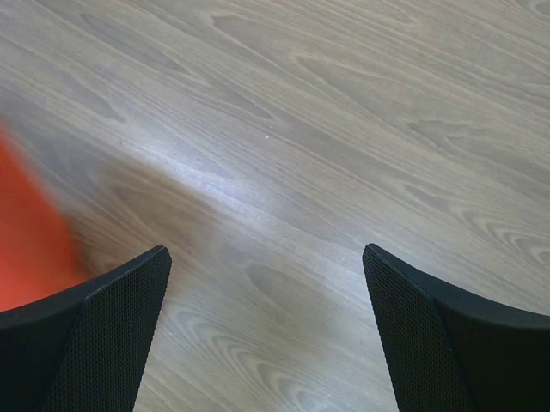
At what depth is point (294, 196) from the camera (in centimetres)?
32.7

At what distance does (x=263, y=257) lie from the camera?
0.32m

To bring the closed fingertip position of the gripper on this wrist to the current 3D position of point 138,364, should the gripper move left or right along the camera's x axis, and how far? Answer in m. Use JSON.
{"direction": "left", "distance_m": 0.043}

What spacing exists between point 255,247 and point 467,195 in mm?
205

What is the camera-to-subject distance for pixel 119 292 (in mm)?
105

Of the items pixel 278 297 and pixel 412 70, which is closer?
pixel 278 297

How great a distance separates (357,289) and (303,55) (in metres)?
0.24

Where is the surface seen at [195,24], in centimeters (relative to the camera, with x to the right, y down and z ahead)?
(-9.0, -20.5, 37.5)

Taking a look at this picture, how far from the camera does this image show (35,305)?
86 mm

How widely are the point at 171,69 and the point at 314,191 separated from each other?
0.676ft

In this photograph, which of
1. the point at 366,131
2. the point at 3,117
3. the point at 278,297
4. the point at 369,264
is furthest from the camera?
the point at 3,117

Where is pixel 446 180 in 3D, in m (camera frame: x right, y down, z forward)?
(0.161, -0.026, 0.320)

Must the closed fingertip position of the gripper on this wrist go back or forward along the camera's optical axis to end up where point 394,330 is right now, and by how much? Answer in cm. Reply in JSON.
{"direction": "back", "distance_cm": 3.7}

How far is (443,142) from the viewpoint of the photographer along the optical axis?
328 mm

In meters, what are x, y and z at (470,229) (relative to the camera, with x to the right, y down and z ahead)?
(0.178, 0.019, 0.309)

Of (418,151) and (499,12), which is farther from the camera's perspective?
(499,12)

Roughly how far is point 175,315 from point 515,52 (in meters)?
0.42

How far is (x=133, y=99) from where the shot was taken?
36.1 centimetres

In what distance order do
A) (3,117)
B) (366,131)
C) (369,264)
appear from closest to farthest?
(369,264) → (366,131) → (3,117)

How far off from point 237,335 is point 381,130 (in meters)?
0.24

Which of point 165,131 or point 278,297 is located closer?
point 278,297

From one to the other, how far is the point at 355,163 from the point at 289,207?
0.254ft

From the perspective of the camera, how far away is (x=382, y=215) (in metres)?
0.32

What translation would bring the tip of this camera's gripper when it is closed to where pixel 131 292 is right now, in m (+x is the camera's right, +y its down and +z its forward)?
(-0.043, 0.009, -0.037)

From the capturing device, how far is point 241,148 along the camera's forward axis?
0.34m

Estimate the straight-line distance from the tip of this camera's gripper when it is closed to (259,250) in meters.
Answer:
0.17

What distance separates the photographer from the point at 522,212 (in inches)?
12.18
